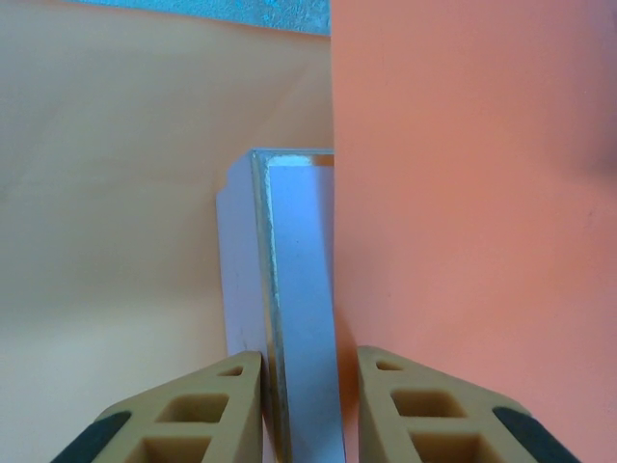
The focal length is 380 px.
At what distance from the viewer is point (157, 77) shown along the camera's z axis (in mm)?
139

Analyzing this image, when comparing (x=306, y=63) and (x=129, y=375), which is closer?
(x=129, y=375)

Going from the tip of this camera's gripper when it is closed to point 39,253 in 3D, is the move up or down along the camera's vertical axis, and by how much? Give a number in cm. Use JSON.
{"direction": "up", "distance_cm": 2.6}

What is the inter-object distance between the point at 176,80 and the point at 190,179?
38mm

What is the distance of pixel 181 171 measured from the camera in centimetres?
14.2

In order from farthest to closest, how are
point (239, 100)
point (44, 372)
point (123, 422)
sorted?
point (239, 100)
point (44, 372)
point (123, 422)

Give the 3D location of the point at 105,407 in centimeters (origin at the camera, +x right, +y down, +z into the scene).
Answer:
(-7.0, 6.2, 13.0)

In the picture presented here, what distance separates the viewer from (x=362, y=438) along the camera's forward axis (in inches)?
2.94

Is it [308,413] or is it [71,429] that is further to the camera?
[71,429]

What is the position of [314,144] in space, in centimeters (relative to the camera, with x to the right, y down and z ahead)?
(0.4, -3.7, 16.3)

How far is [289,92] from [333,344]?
0.114 meters

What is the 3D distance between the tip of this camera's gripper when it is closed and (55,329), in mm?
90

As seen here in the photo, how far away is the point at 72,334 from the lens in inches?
5.00

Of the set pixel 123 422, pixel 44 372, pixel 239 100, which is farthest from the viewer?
pixel 239 100

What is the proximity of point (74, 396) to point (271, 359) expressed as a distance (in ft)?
0.298

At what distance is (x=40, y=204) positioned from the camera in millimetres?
124

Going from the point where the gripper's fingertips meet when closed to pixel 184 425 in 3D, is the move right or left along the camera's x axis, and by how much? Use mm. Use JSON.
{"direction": "left", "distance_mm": 20}

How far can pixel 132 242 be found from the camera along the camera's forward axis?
135 millimetres

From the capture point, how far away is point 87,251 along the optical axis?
0.129m

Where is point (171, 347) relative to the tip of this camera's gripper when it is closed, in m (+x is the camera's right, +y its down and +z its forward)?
(-0.050, 0.010, 0.045)

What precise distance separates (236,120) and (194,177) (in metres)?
0.029

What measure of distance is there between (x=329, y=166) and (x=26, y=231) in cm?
10.7

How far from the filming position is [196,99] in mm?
144

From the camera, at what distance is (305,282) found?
7.9 cm

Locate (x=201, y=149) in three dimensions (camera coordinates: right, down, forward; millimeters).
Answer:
(-40, -30, 145)

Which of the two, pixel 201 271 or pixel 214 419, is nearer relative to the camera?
pixel 214 419

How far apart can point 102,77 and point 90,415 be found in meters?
0.118
